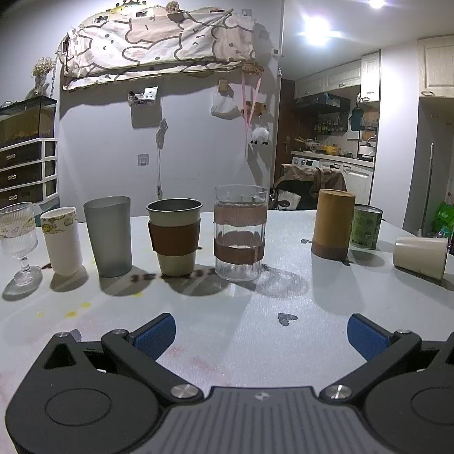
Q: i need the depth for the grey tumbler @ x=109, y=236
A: From the viewpoint of this photo, the grey tumbler @ x=109, y=236 is 12.7 inches away.
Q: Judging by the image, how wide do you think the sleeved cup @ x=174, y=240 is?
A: The sleeved cup @ x=174, y=240 is approximately 2.7 inches in width.
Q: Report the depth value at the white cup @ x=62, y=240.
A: Along the camera's viewing axis, the white cup @ x=62, y=240 is 11.9 inches out.
